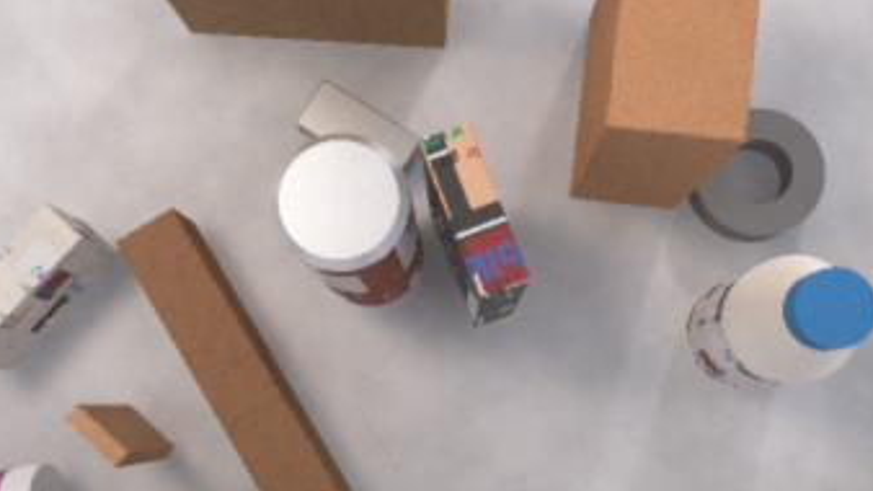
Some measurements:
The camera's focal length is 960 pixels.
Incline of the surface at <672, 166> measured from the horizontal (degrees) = 90
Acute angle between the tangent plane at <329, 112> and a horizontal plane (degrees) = 0
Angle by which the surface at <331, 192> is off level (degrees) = 0
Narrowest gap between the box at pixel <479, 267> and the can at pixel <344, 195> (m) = 0.009
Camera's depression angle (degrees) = 80
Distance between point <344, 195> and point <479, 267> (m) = 0.057
